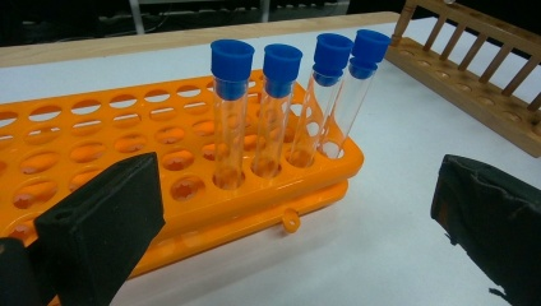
Would moving the brown wooden test-tube rack located at 512,116 left or right bring it to the horizontal centre of the image? -> Left
Seen from the wrist camera, is moving the blue cap located at 282,54 toward the brown wooden test-tube rack located at 512,116 a move to the right or to the left? -> Right
What horizontal direction, left or right, takes the brown wooden test-tube rack located at 512,116 to the orange rack located at 68,134 in this picture? -> Left
With the camera as the reference point, is the brown wooden test-tube rack located at 512,116 closer or farther than the blue cap located at 282,54? -> Farther
Along the horizontal axis of the image, is the test tube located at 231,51 left or right of the brown wooden test-tube rack located at 512,116? -> Left
